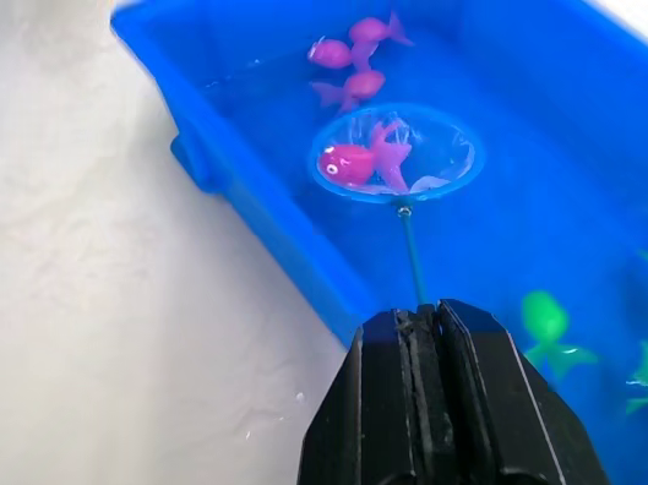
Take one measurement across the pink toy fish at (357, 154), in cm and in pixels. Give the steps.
Actual span ≈ 3.7 cm
Edge pixels: (324, 152), (406, 157)
Span in pixels = √((406 − 324)² + (157 − 152)²) = 82 px
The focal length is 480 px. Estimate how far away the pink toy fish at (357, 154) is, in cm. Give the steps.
Depth = focal length × actual span / span in pixels = 480 × 3.7 / 82 = 21.7 cm
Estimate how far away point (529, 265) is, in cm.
23.4
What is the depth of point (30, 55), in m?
0.30
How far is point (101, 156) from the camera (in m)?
0.27
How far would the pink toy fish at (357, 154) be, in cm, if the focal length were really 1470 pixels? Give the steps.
Depth = focal length × actual span / span in pixels = 1470 × 3.7 / 82 = 66.3 cm
